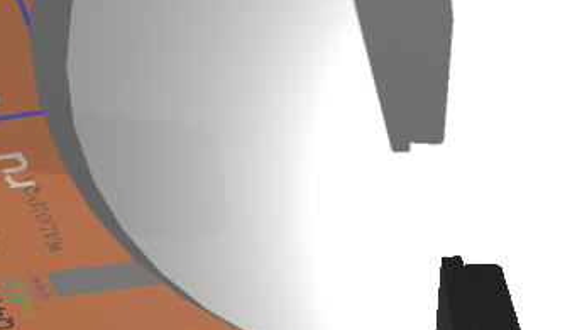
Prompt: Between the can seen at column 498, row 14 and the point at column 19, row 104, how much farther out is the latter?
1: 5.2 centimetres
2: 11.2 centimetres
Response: 1

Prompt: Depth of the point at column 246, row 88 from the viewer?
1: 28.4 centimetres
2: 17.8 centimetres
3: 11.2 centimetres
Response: 3

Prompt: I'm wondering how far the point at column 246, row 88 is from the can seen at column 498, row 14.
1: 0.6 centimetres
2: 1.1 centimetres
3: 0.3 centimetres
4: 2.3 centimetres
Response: 4

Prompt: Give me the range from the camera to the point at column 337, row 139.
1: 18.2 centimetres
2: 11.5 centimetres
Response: 2

